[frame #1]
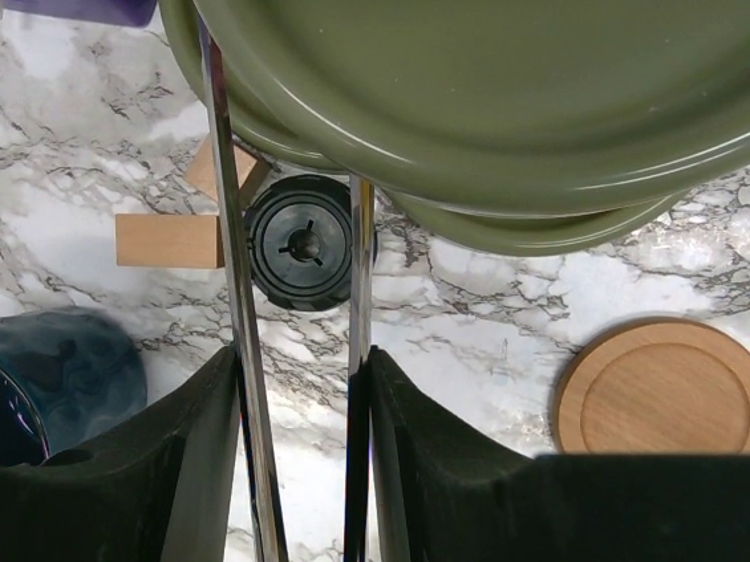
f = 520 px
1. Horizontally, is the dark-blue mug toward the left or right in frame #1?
Left.
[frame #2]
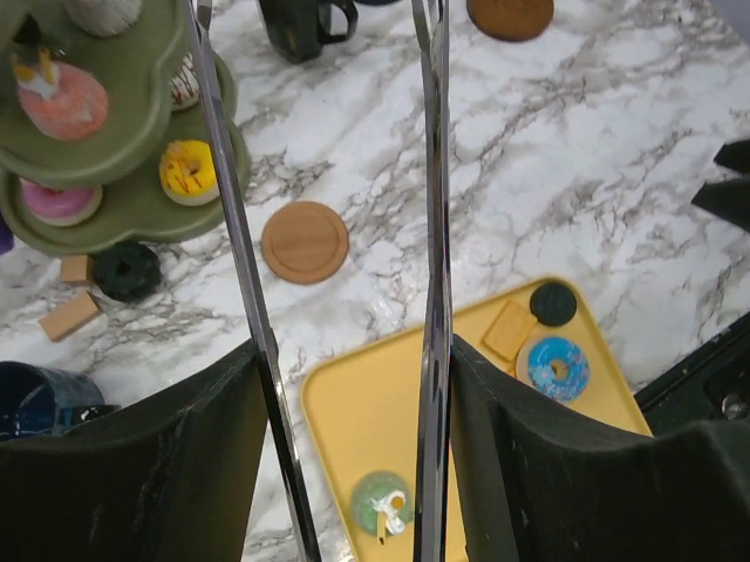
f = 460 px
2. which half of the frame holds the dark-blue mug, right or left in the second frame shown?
Left.
